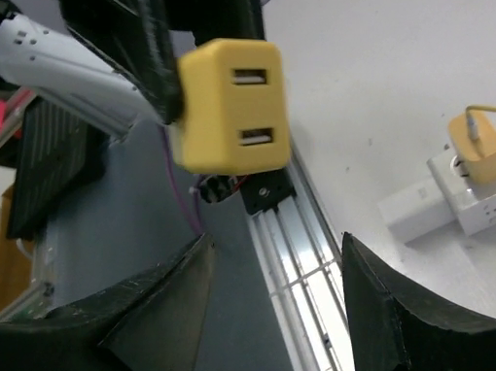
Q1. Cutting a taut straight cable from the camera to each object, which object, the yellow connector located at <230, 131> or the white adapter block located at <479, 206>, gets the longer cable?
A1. the white adapter block

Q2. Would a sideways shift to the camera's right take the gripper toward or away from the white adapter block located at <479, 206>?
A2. toward

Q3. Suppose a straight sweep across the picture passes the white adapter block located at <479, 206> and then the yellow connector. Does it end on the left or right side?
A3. left

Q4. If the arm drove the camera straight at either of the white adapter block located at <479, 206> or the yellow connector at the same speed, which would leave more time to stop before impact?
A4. the white adapter block

